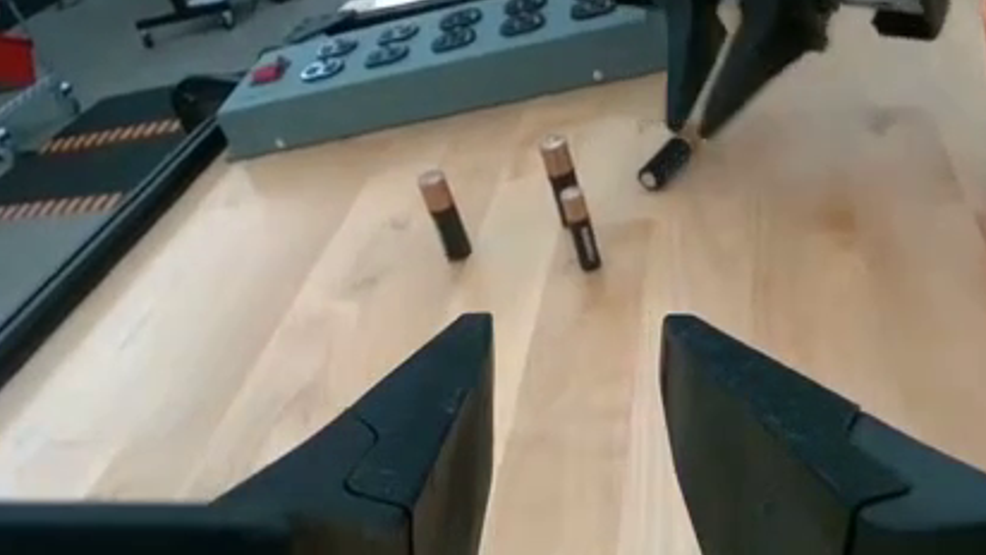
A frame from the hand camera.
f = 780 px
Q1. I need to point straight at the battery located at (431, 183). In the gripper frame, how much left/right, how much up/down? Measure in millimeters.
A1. 56mm left / 64mm down

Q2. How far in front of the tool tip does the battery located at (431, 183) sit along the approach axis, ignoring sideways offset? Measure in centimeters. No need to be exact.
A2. approximately 28cm

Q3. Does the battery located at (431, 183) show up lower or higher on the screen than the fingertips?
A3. higher

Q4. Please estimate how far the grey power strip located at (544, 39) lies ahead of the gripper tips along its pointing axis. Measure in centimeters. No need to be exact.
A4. approximately 44cm

